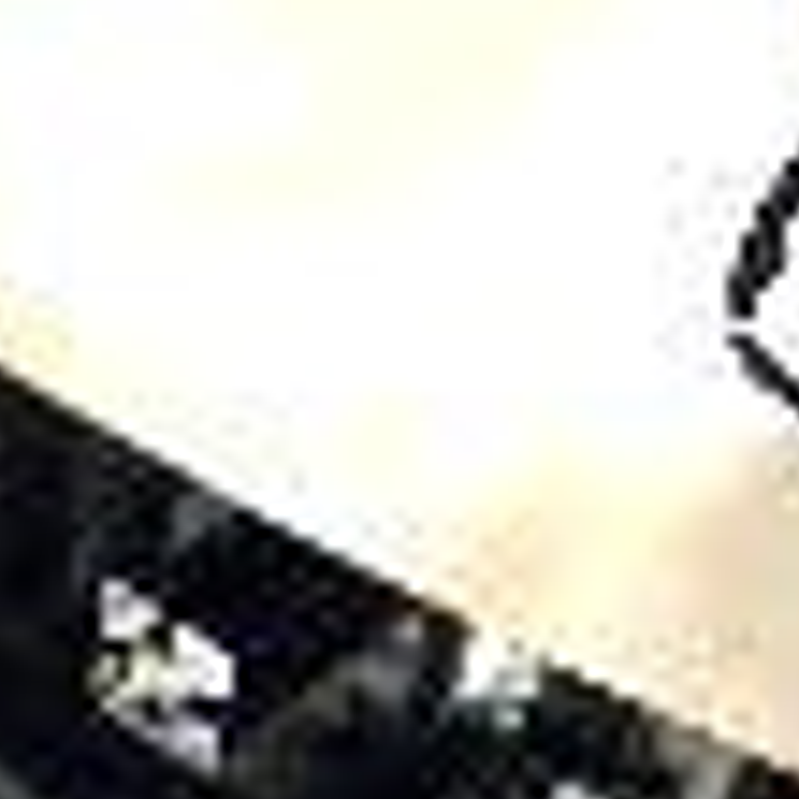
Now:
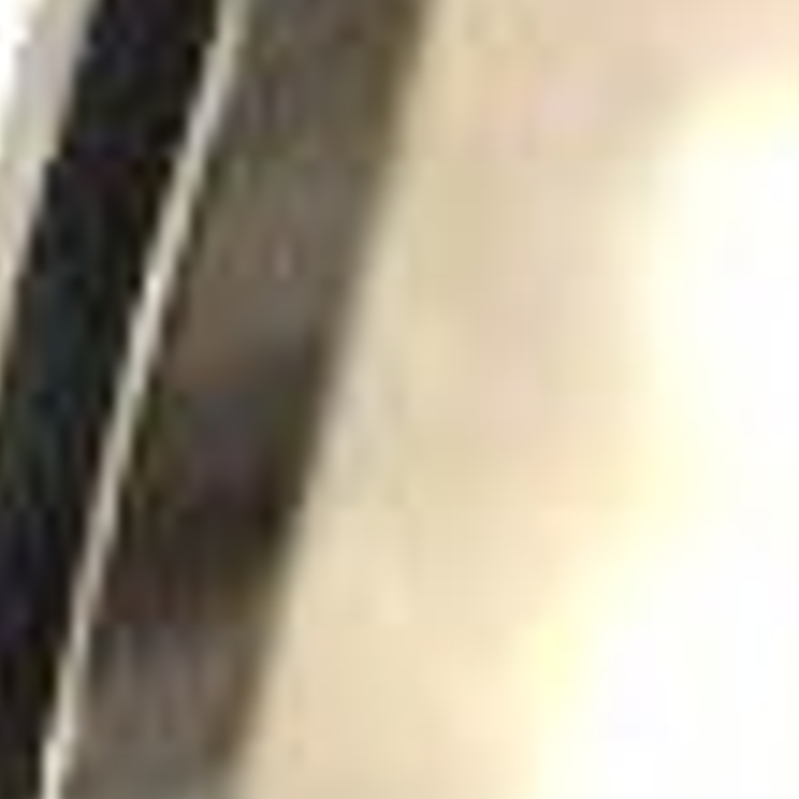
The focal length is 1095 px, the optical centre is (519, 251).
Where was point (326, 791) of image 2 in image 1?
out of view
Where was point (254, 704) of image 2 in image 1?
out of view
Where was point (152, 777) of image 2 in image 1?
out of view
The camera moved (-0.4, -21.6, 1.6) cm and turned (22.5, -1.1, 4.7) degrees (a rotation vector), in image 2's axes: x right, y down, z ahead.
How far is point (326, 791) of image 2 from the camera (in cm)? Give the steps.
Match in image 1: out of view, so can't triangulate
Estimated depth ≈ 29.6 cm
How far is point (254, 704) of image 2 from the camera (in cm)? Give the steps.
Match in image 1: out of view, so can't triangulate
Estimated depth ≈ 31.3 cm
